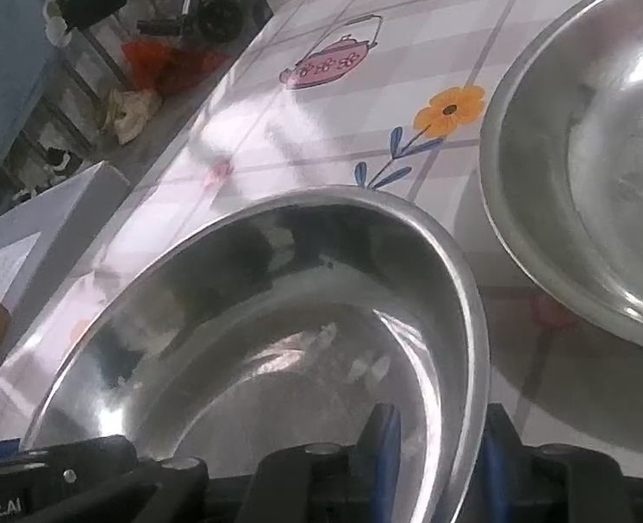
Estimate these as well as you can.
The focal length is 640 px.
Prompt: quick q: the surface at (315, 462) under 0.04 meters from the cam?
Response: no

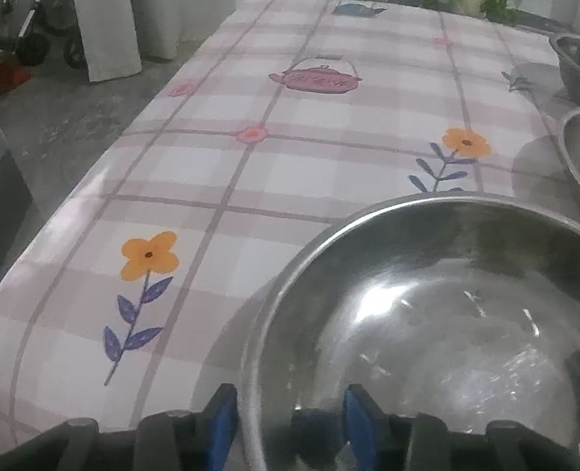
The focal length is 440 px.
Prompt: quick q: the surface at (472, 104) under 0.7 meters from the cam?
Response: yes

